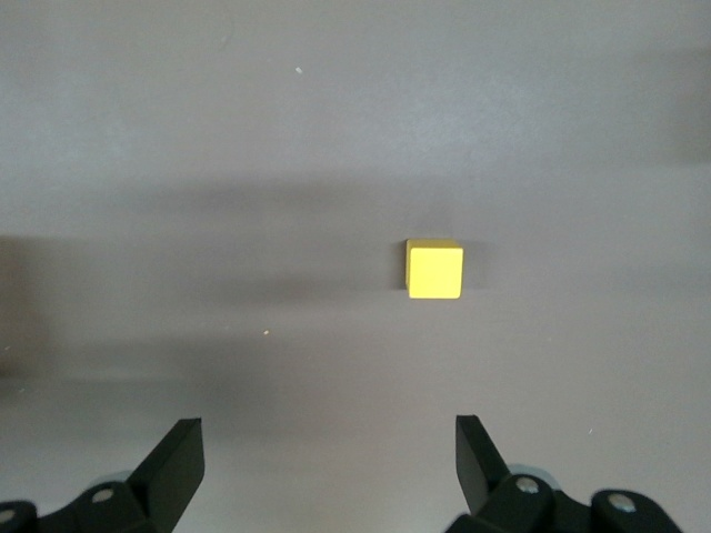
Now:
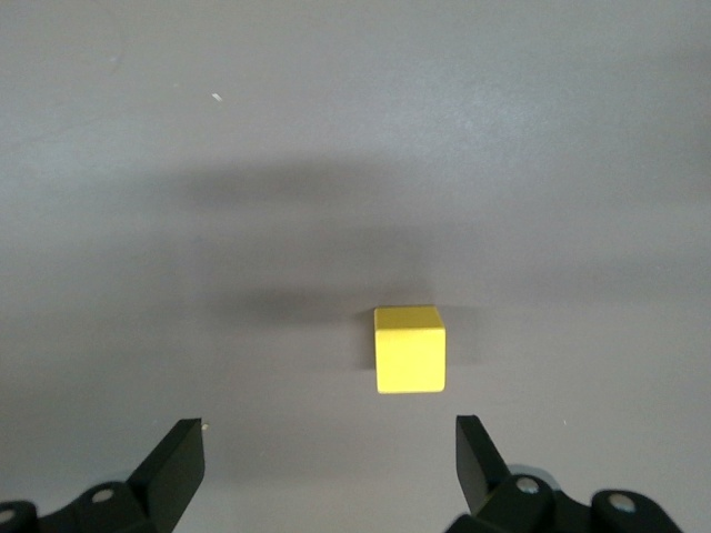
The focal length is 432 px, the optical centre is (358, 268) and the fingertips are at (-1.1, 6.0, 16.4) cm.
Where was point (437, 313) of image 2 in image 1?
[456, 243]
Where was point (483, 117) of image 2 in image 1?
[496, 95]
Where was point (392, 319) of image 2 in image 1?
[420, 244]
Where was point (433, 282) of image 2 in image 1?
[453, 220]
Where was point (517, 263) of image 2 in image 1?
[519, 208]
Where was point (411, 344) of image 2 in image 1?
[435, 259]
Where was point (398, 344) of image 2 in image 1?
[426, 259]
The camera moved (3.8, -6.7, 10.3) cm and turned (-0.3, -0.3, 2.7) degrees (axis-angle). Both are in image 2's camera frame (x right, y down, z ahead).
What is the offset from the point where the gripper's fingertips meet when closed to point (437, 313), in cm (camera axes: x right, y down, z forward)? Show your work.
Match in image 1: (456, 243)
Lens distortion: small
Corrected for the turn = (456, 243) rotated by (0.3, 0.3, -2.7) degrees = (457, 236)
Disparity in y = 236 - 313 = -77 px
Pixels from centre = 236 - 268 = -32 px
Depth = (focal length * move down - pixels from centre * move ahead) / disparity = (432 * (-6.7) - (-32) * 10.3) / (-77) = (-2894.4 - (-329.6)) / (-77) = -2564.8 / (-77) = 33.3 cm
Right of the camera = (x - centre x) * depth / focal length = (437 - 358) * 33.3 / 432 = 6.1 cm
Down from the camera = (y - centre y) * depth / focal length = (313 - 268) * 33.3 / 432 = 3.5 cm
Offset = (right, down, depth) - fingertips = (6.1, 3.5, 33.3) - (-1.1, 6.0, 16.4) = (7.2, -2.5, 16.9) cm
Between the fingers? no
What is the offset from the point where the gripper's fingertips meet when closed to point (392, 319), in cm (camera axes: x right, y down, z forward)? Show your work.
Match in image 1: (420, 244)
Lens distortion: small
Corrected for the turn = (420, 244) rotated by (0.3, 0.3, -2.7) degrees = (421, 239)
Disparity in y = 239 - 319 = -80 px
Pixels from centre = 239 - 268 = -29 px
Depth = (focal length * move down - pixels from centre * move ahead) / disparity = (432 * (-6.7) - (-29) * 10.3) / (-80) = (-2894.4 - (-298.7)) / (-80) = -2595.7 / (-80) = 32.4 cm
Right of the camera = (x - centre x) * depth / focal length = (392 - 358) * 32.4 / 432 = 2.5 cm
Down from the camera = (y - centre y) * depth / focal length = (319 - 268) * 32.4 / 432 = 3.8 cm
Offset = (right, down, depth) - fingertips = (2.5, 3.8, 32.4) - (-1.1, 6.0, 16.4) = (3.6, -2.2, 16.0) cm
Between the fingers? no
